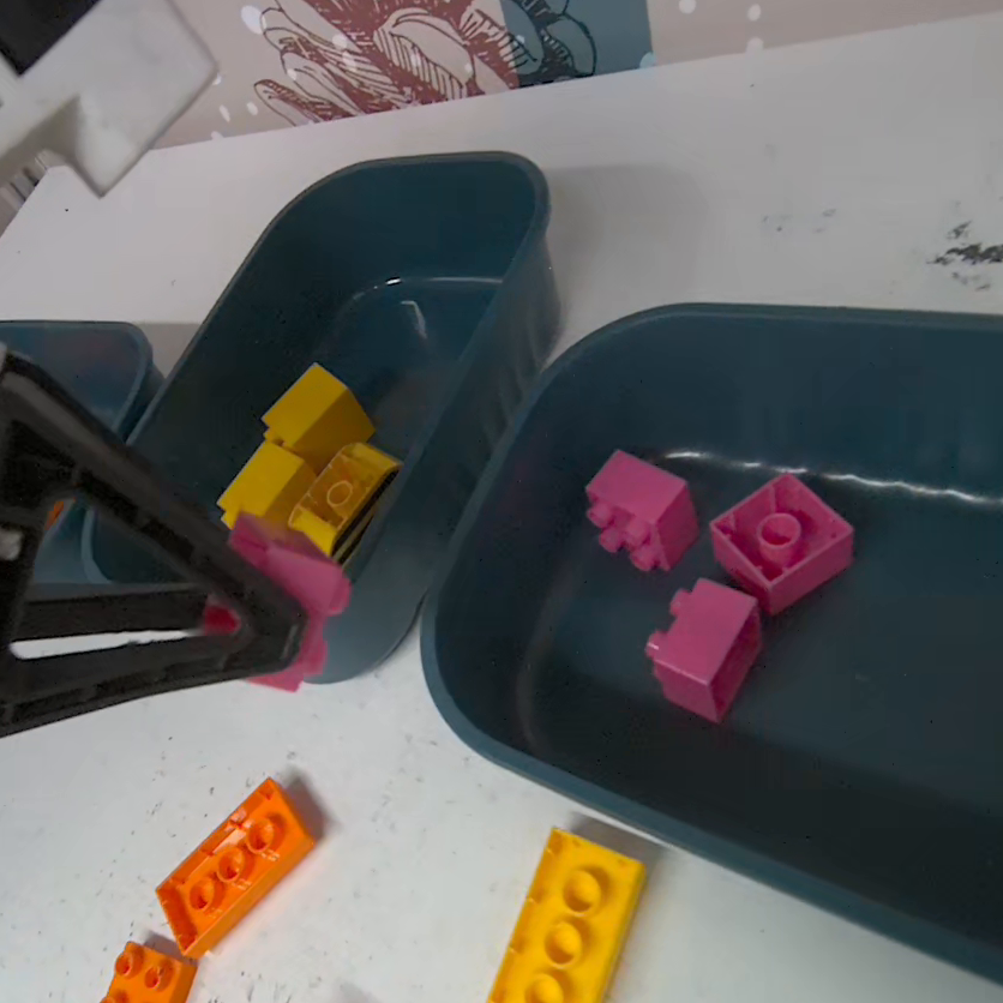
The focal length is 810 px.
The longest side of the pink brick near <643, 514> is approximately 43 mm.
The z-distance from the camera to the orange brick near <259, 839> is 326 mm.
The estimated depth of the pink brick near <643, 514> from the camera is 288 mm.
